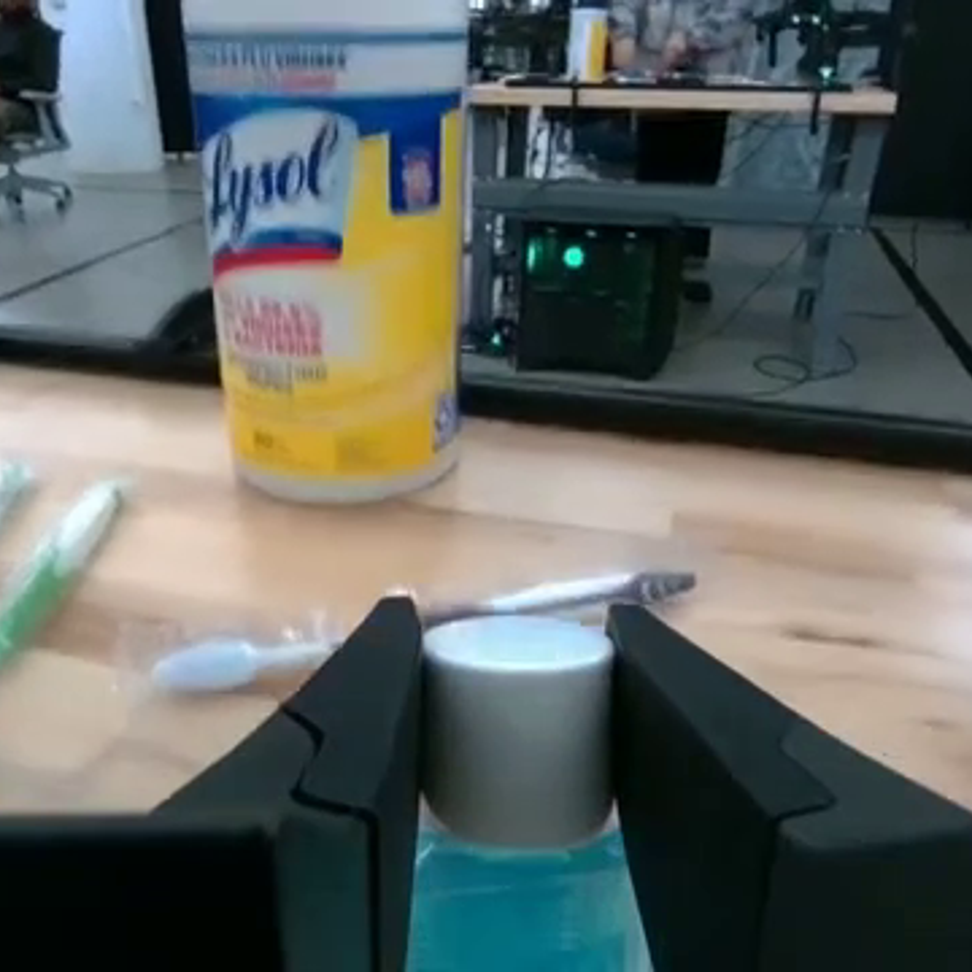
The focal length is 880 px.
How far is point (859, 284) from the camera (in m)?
3.823
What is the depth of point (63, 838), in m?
0.035
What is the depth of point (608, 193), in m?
2.844
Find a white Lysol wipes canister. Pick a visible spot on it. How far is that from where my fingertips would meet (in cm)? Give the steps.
Where the fingertips would meet: at (516, 641), depth ~ 10.9 cm
White Lysol wipes canister: at (325, 76), depth ~ 29.3 cm
Forward = object depth - fingertip depth = 29.3 - 10.9 = 18.4 cm
Right of the fingertips ~ -4.6 cm
Down from the fingertips ~ -15.7 cm
Distance = sqrt(forward**2 + right**2 + down**2) = sqrt(18.4**2 + (-4.6)**2 + (-15.7)**2) = 24.6 cm
